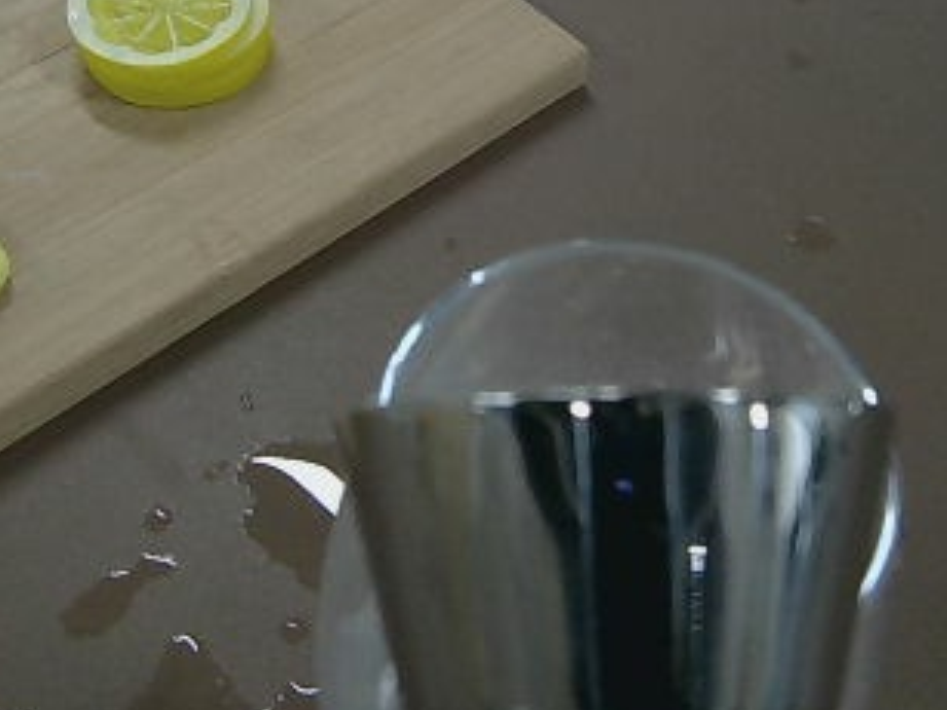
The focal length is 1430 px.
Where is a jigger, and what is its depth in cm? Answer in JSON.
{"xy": [618, 461], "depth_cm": 12.5}
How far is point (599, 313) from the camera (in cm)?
18.8
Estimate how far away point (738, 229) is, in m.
0.449
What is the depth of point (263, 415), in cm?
39.4
